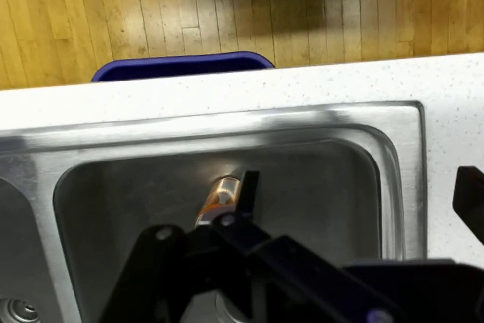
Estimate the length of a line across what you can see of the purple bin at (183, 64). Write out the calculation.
Real size ≈ 33.0 cm
Edges: (95, 72), (266, 58)
Size in pixels = √((266 − 95)² + (72 − 58)²) = 172 px
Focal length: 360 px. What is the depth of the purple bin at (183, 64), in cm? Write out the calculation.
Depth = focal length × real size ÷ size in pixels = 360 × 33.0 ÷ 172 = 69.1 cm
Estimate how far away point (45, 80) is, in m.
1.211
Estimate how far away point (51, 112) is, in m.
0.353
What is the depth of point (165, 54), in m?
1.214
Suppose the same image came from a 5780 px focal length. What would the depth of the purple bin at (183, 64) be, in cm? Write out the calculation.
Depth = focal length × real size ÷ size in pixels = 5780 × 33.0 ÷ 172 = 1109.0 cm
